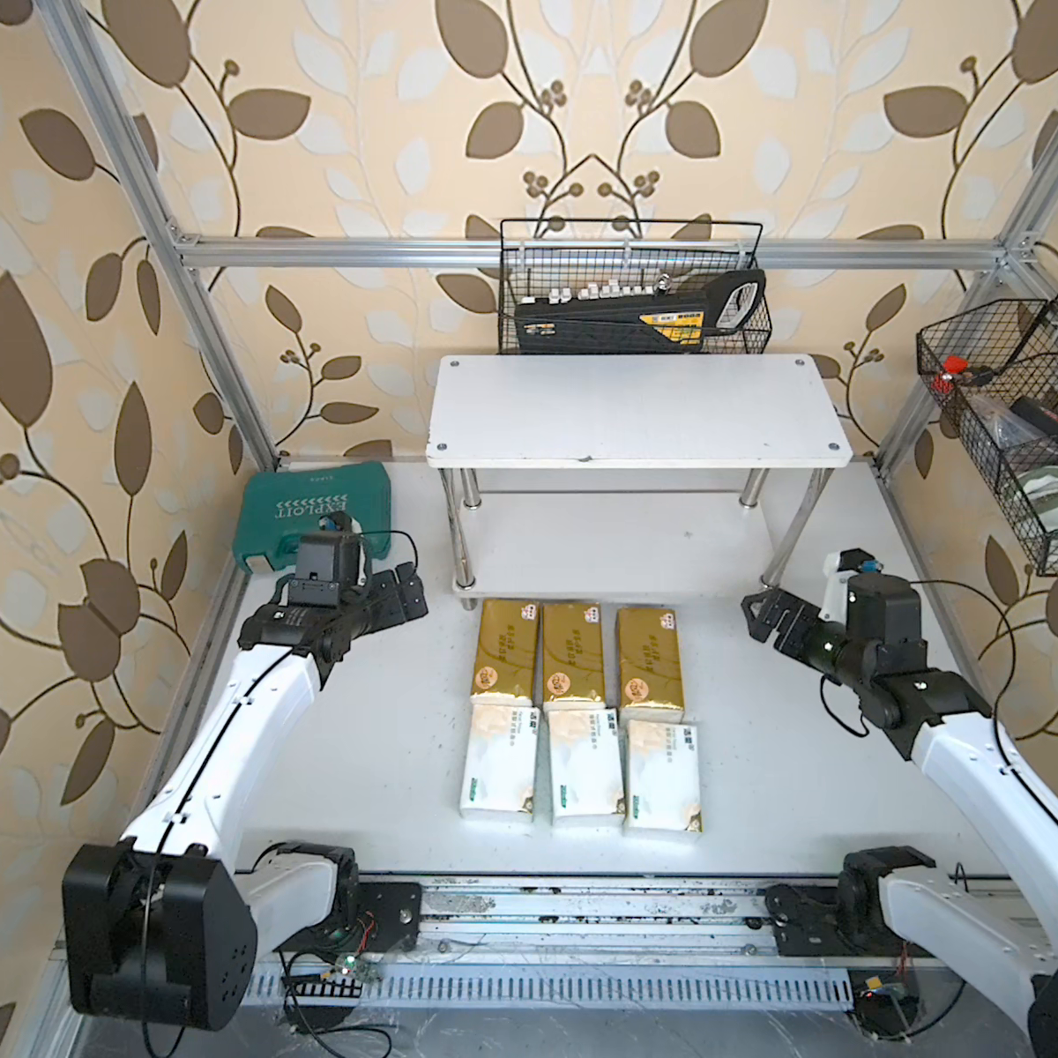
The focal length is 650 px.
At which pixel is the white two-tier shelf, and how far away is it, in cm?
(684, 473), 122.8 cm
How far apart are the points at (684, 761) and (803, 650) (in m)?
0.212
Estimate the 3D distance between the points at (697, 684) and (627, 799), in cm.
21.8
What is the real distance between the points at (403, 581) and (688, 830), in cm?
45.2
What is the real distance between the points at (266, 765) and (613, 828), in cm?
48.7
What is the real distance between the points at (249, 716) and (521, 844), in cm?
45.9
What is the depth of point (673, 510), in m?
1.072
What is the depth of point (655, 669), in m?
0.881
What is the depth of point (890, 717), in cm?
58.2
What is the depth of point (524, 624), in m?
0.932
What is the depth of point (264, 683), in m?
0.523
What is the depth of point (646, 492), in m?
1.082
